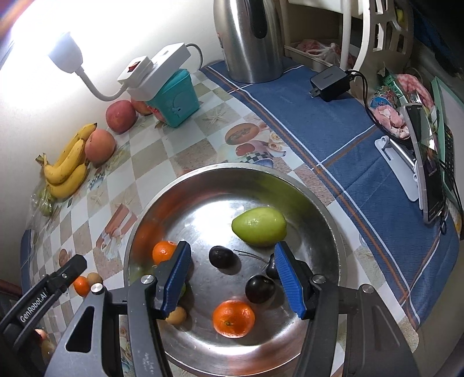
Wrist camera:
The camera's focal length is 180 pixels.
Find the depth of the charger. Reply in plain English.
Somewhere near 218 mm.
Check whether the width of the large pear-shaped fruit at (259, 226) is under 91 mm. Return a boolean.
true
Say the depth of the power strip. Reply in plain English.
Approximately 190 mm.
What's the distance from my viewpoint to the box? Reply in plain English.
The depth is 252 mm.
